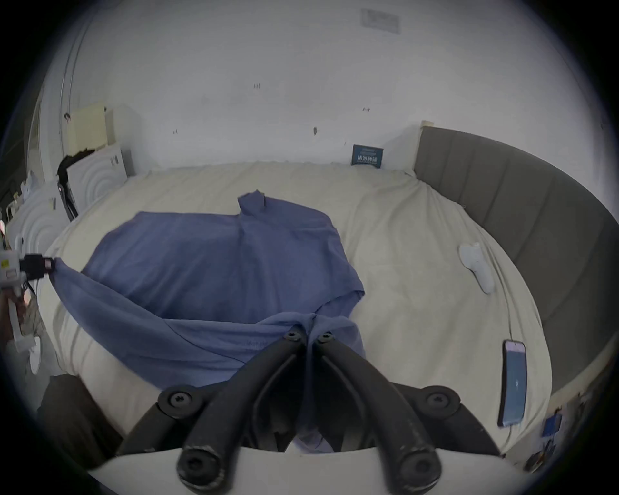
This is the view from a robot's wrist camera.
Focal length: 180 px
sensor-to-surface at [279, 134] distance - 92 centimeters
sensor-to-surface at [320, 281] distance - 26 centimeters
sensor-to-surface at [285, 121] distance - 87 centimeters
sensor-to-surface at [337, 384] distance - 6 centimeters
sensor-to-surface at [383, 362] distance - 18 centimeters
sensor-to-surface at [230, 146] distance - 97 centimeters
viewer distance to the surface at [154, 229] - 36 centimeters
